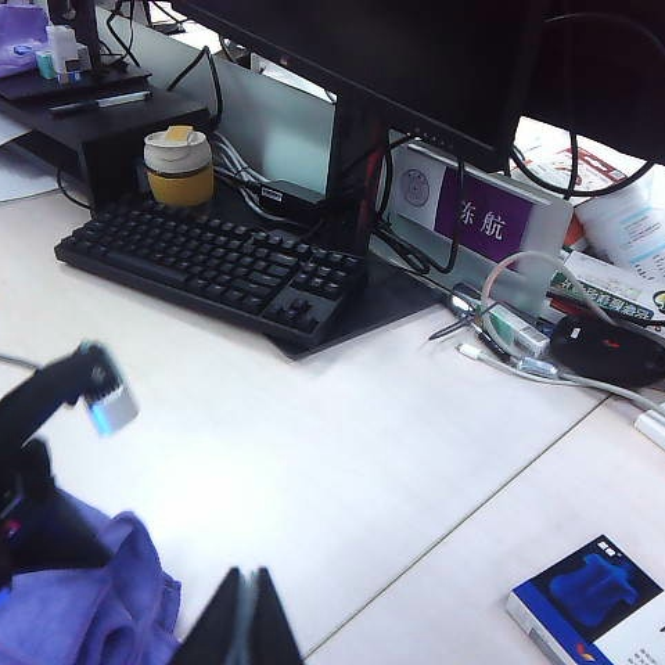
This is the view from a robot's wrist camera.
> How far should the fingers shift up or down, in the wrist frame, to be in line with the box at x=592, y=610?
12.0 in down relative to the gripper axis.
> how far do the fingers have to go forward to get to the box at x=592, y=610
About 8.2 in.
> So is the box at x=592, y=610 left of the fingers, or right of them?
I'm going with right.
